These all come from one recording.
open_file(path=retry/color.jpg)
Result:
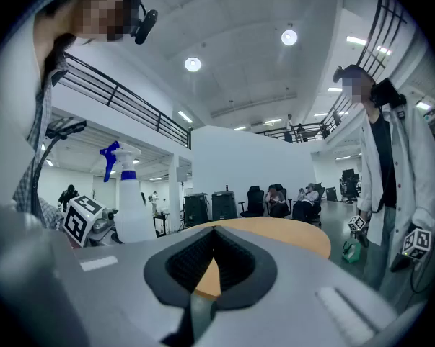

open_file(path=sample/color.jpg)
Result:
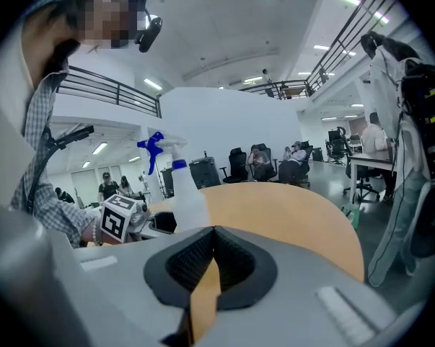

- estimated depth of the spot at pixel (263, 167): 1.9 m
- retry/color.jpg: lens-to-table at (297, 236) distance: 0.5 m
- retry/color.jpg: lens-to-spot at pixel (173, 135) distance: 3.3 m
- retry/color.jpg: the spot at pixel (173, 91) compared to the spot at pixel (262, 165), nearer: The spot at pixel (262, 165)
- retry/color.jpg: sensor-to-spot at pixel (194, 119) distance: 5.2 m
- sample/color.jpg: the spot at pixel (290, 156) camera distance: 2.0 m
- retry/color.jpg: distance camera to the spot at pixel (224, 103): 4.8 m
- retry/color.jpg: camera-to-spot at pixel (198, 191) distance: 3.3 m
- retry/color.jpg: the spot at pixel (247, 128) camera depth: 6.1 m
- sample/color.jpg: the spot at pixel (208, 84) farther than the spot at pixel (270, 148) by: 2.4 m
